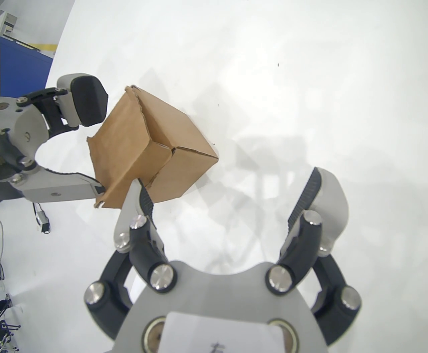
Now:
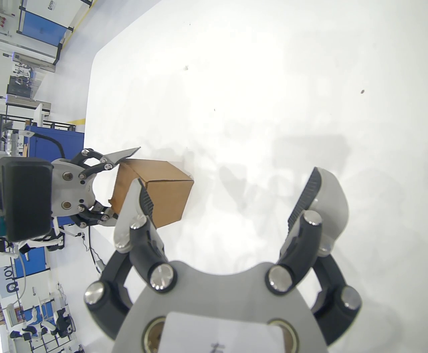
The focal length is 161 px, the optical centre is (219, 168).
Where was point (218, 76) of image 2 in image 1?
[296, 24]
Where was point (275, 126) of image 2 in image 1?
[363, 113]
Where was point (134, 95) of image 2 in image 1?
[148, 15]
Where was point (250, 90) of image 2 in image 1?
[340, 58]
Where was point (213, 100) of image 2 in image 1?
[279, 53]
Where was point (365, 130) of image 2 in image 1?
out of view
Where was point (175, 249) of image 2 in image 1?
[167, 233]
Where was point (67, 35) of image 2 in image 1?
out of view
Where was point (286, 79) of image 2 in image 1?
[391, 62]
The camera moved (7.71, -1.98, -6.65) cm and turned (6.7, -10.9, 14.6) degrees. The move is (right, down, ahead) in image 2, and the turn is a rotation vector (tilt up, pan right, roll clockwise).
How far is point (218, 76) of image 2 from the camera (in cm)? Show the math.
Same point in image 1: (296, 24)
Lens distortion: too large to triangulate
Estimated depth ≈ 23.9 cm
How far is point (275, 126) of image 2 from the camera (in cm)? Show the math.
Same point in image 1: (363, 113)
Lens distortion: small
With the camera's turn undone = (363, 113) rotated by (-6.7, 10.9, -14.6) degrees = (399, 81)
Disparity in x = 399 - 275 = 124 px
Pixels from centre = 399 - 219 = 180 px
Depth = (focal length * move right - pixels from centre * move ahead) / disparity = (161 * 7.71 - 180 * (-6.65)) / 124 = (1241.31 - (-1197)) / 124 = 2438.31 / 124 = 19.7 cm
